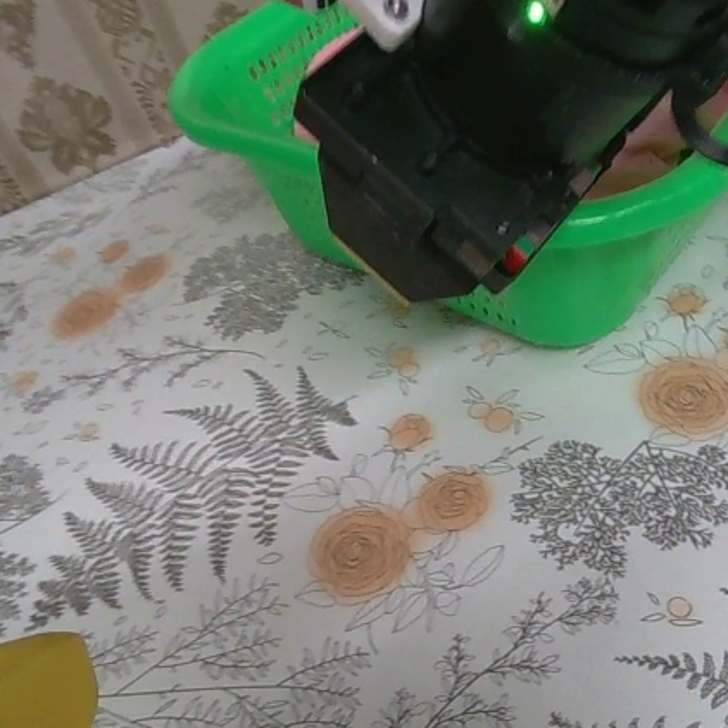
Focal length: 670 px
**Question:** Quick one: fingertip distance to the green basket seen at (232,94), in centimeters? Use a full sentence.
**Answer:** Right now, the green basket seen at (232,94) is 31.4 centimeters from the gripper tips.

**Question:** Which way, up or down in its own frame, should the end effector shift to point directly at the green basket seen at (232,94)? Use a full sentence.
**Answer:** For pointing at the green basket seen at (232,94), the required vertical shift in the gripper's frame is up.

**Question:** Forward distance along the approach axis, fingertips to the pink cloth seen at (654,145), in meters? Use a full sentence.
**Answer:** The forward distance from the fingertips along the gripper's pointing direction to the pink cloth seen at (654,145) is 0.274 meters.

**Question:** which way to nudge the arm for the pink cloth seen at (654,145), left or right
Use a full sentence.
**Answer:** In this image, the pink cloth seen at (654,145) sits on the gripper's right.

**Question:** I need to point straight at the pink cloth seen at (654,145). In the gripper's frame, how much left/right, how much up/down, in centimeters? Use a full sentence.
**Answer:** Aligning the claw with the pink cloth seen at (654,145) in the tool frame takes 11.3 centimeters to the right and 4.8 centimeters up.

